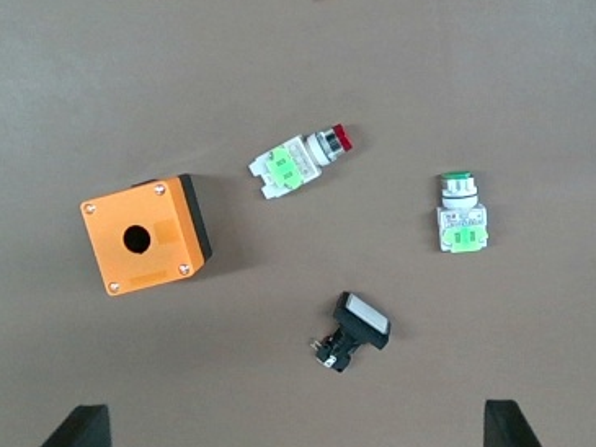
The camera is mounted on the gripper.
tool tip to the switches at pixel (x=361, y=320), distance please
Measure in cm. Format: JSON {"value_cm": 36.3}
